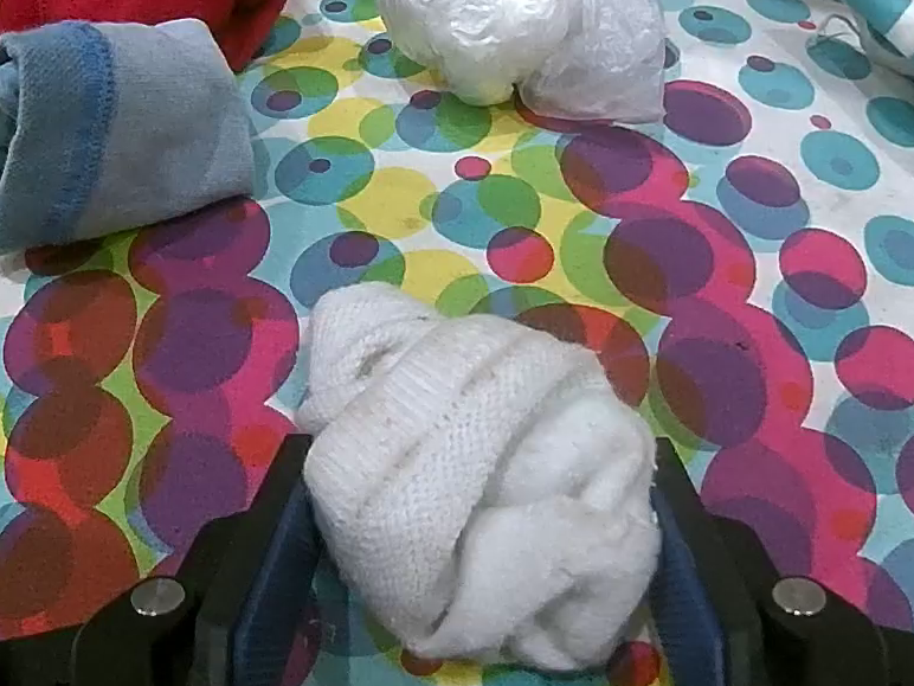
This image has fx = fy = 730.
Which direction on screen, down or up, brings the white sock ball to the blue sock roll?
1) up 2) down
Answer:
1
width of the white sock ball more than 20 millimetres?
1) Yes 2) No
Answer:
1
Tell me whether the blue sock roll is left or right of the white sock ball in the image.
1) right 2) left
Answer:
2
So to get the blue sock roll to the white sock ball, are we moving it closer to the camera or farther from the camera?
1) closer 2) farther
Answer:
1
